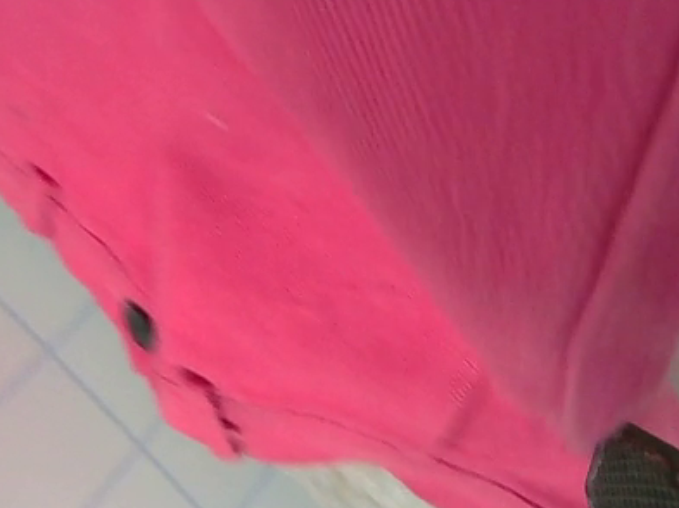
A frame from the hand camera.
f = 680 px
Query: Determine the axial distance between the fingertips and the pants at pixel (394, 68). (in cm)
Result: Approx. 4 centimeters
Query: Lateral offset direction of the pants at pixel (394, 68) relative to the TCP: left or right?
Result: Right
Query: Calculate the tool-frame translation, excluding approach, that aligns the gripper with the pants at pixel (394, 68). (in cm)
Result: Right by 2 centimeters, up by 5 centimeters
